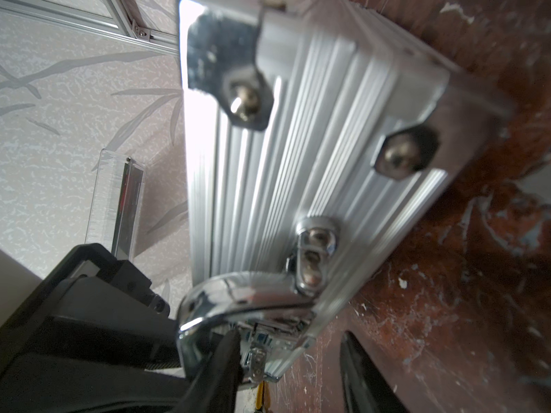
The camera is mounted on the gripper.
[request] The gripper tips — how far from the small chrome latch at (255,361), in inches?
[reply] 1.1
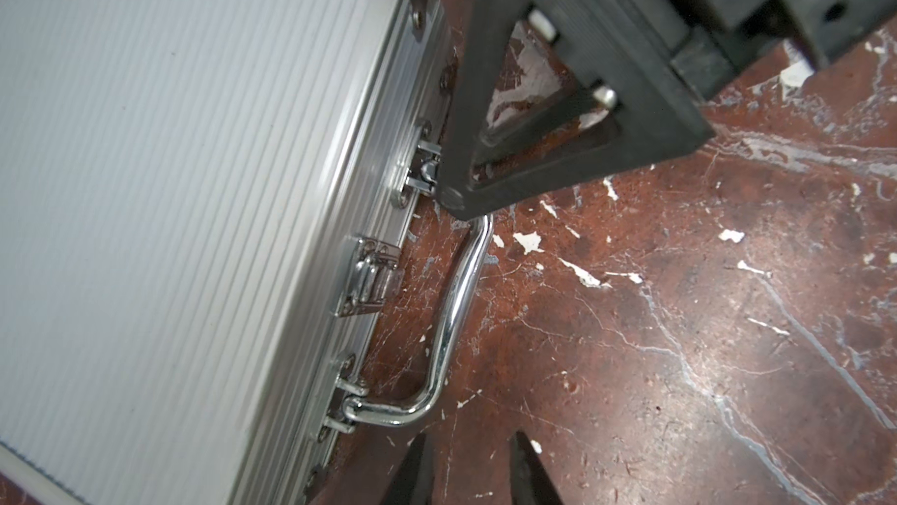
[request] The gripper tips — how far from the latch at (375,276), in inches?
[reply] 2.7
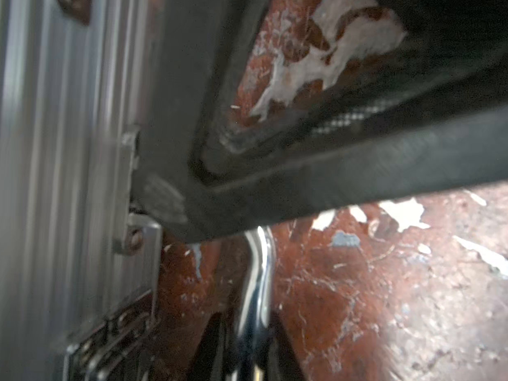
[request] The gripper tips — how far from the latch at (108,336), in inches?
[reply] 1.7
